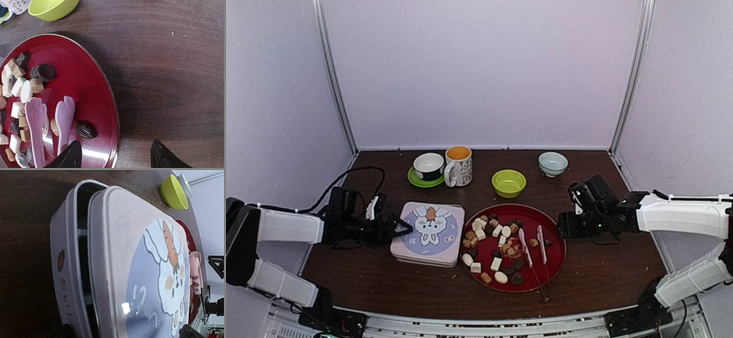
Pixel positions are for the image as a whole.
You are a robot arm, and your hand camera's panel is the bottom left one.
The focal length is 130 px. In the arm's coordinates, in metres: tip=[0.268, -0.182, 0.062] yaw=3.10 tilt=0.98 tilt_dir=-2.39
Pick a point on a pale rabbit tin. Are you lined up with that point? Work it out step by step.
Pale rabbit tin: at (114, 266)
Spot straight below the gripper: (126, 333)
Offset right in the image ≈ -0.033 m
Offset up in the image ≈ 0.046 m
Image right, in the arm's axes = (cos(yaw), sin(yaw)) = (cos(3.10), sin(3.10)) = (-0.999, 0.042)
Image up, in the arm's axes = (-sin(yaw), cos(yaw)) = (-0.042, -0.999)
Move = offset right * image right + offset up * image up = -0.033 * (-0.999, 0.042) + 0.046 * (-0.042, -0.999) = (0.031, -0.047) m
Target = tip + move = (0.268, -0.182) + (0.031, -0.047) = (0.299, -0.229) m
Length of the move = sqrt(0.031^2 + (-0.047)^2) = 0.056 m
Lined up (within 0.02 m)? 0.056 >= 0.02, so no
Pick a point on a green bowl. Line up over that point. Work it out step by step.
Green bowl: at (174, 192)
Spot straight below the gripper: (126, 333)
Offset right in the image ≈ 0.181 m
Offset up in the image ≈ 0.276 m
Image right, in the arm's axes = (cos(yaw), sin(yaw)) = (cos(3.10), sin(3.10)) = (-0.999, 0.042)
Image up, in the arm's axes = (-sin(yaw), cos(yaw)) = (-0.042, -0.999)
Move = offset right * image right + offset up * image up = 0.181 * (-0.999, 0.042) + 0.276 * (-0.042, -0.999) = (-0.192, -0.268) m
Target = tip + move = (0.268, -0.182) + (-0.192, -0.268) = (0.076, -0.450) m
Length of the move = sqrt((-0.192)^2 + (-0.268)^2) = 0.330 m
Lined up to begin with (within 0.02 m)? 0.330 >= 0.02, so no
